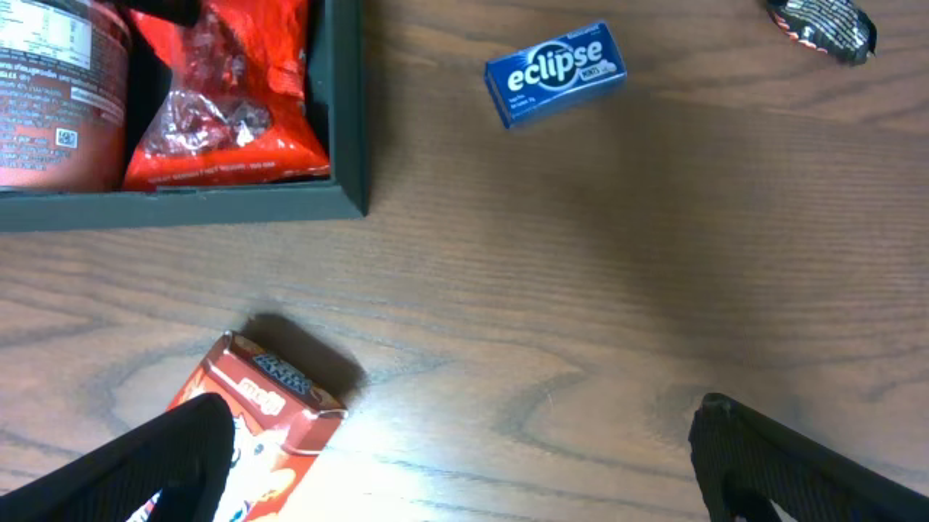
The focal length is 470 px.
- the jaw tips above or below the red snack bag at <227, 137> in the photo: below
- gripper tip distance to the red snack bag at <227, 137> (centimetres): 20
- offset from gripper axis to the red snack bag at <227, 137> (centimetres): 12 to the left, then 3 up
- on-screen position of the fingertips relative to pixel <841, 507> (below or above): above
